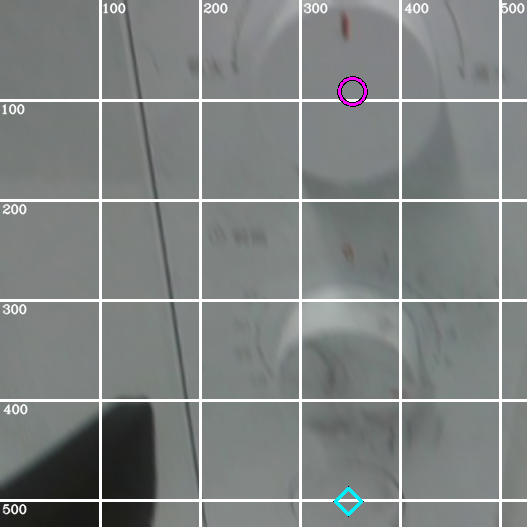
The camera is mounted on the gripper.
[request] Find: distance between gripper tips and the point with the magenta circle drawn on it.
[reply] 6.7 centimetres
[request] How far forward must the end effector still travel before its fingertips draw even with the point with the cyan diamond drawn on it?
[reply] 8.2 centimetres
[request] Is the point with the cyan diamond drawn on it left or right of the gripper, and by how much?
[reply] left by 0.3 centimetres
